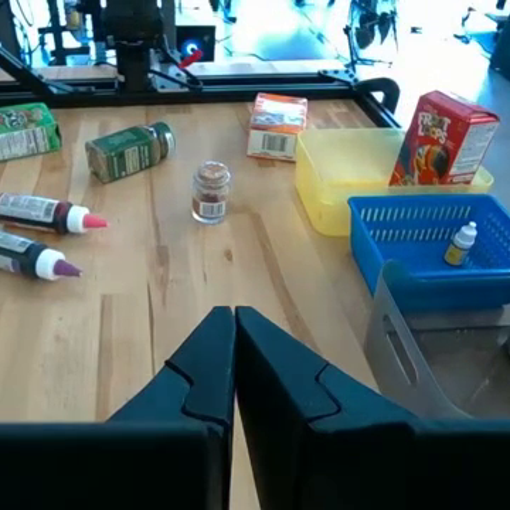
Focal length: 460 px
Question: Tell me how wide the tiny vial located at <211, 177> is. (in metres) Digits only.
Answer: 0.038

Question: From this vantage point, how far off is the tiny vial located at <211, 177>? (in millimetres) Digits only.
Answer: 481

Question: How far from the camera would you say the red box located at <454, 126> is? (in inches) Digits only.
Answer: 17.9

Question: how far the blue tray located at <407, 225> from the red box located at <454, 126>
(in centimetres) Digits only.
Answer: 10.7

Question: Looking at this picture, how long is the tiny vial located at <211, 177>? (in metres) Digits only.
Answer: 0.066

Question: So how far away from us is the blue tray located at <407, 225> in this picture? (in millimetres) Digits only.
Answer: 471

